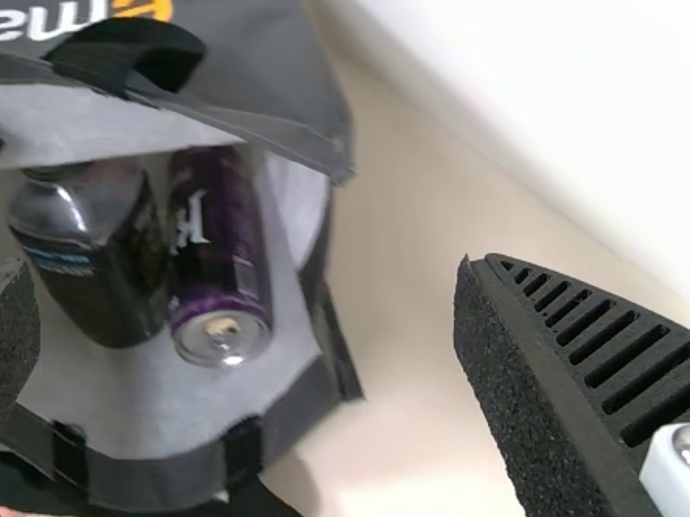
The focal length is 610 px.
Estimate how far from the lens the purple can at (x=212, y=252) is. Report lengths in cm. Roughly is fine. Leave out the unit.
36

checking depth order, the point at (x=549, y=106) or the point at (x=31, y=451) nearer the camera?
point at (x=31, y=451)

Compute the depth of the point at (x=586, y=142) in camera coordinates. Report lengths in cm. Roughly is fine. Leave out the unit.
39

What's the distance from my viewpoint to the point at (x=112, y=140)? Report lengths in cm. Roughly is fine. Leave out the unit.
24

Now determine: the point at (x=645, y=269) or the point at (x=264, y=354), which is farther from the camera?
point at (x=645, y=269)

